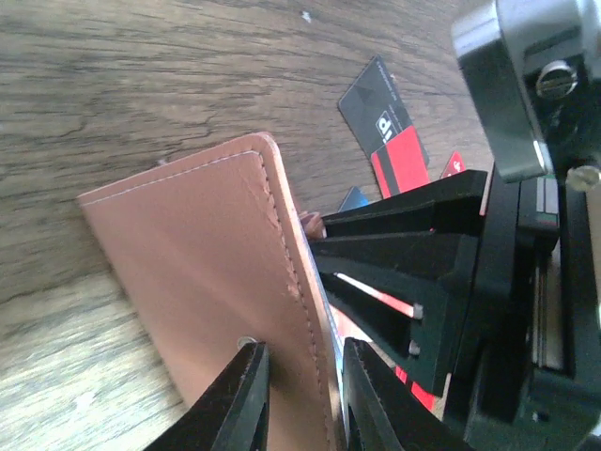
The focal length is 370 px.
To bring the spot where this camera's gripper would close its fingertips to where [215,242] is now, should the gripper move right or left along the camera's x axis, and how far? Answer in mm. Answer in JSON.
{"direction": "left", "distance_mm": 22}

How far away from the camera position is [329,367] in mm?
89

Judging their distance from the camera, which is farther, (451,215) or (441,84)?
(441,84)

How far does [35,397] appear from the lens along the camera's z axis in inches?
4.34

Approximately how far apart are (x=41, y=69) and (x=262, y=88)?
0.274 ft

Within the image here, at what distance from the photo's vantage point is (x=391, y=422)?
0.183ft

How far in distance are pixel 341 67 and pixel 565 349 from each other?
171 mm

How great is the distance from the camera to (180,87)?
14.0 cm

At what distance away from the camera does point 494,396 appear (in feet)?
0.30

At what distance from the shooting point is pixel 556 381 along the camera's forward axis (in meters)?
0.07

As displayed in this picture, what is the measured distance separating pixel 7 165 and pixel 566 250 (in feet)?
0.52

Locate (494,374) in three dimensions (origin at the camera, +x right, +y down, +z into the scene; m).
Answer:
(0.050, 0.038, 0.096)

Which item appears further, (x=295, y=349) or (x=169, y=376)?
(x=169, y=376)

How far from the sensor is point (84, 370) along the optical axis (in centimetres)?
11.9

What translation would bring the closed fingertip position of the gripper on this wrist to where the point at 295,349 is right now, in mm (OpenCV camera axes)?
(-3, -5, -3)

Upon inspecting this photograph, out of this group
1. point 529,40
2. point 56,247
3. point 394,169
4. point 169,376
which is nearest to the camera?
point 529,40

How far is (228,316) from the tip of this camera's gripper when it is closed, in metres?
0.02

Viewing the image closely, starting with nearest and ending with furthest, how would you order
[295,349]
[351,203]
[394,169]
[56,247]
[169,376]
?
[295,349] < [56,247] < [169,376] < [351,203] < [394,169]

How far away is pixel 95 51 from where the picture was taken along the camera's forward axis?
0.393 ft

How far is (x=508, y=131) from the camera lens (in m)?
0.07

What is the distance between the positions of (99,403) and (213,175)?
0.09 metres

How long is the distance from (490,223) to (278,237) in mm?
67

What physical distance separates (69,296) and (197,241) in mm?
57

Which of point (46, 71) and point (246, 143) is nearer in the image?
point (246, 143)

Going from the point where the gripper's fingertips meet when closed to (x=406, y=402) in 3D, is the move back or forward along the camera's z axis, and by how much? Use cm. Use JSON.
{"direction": "back", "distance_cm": 3.4}

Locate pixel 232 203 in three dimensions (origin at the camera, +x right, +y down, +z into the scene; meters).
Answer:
(-0.016, -0.006, 0.083)

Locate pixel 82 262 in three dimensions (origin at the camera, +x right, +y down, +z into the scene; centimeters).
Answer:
(-7.2, 1.1, 11.8)
